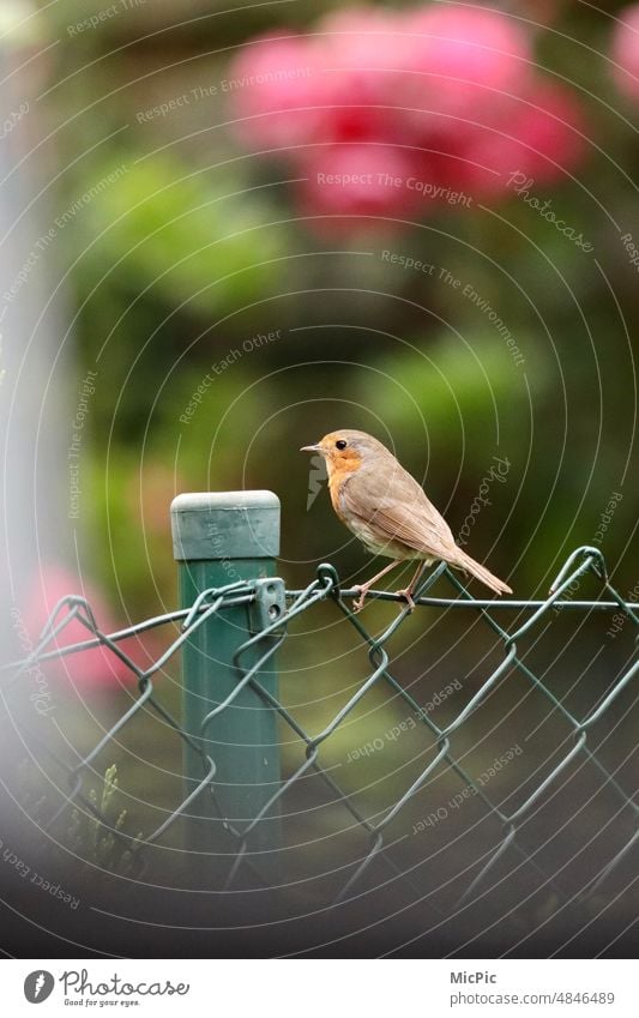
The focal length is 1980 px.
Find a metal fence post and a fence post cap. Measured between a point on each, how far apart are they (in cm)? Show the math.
Metal fence post: at (215, 675), depth ≈ 76.9 cm
Fence post cap: at (225, 525), depth ≈ 76.6 cm
Gap in the image plane ≈ 5.9 cm
Depth gap = 76.9 − 76.6 = 0.3 cm
Straight-line distance = √(gap in the image plane² + depth gap²) = √(5.9² + 0.3²) = 5.9 cm
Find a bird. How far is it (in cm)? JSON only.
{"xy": [389, 512], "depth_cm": 98.5}
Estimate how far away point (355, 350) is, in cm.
104.0
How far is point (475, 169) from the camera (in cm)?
106.5
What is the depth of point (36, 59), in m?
1.01
